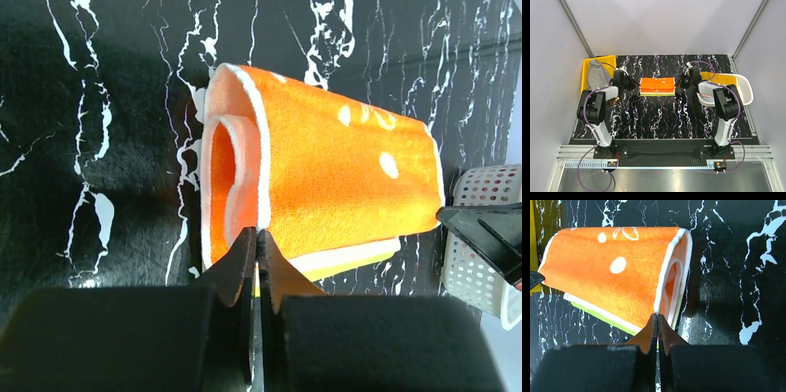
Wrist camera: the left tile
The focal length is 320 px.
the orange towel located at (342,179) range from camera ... 202 mm
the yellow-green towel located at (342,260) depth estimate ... 230 mm
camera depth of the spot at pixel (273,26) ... 208 mm
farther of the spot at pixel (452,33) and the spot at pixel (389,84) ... the spot at pixel (452,33)
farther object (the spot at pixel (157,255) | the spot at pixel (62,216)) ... the spot at pixel (157,255)
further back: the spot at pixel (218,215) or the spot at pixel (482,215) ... the spot at pixel (482,215)
